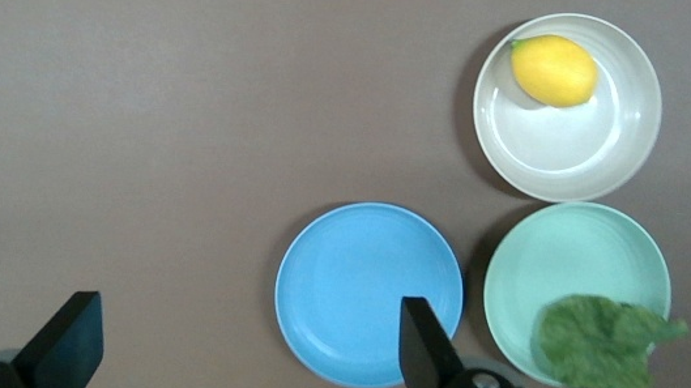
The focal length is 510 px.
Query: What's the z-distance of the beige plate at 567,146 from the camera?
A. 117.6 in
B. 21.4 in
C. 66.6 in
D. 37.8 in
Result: B
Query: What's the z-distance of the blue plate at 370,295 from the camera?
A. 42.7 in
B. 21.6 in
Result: B
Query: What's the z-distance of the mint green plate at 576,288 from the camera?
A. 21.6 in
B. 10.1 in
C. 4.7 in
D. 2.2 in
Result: A
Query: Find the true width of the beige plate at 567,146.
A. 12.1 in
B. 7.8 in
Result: B
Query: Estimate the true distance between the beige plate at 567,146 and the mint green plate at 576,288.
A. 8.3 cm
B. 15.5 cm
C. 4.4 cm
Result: B
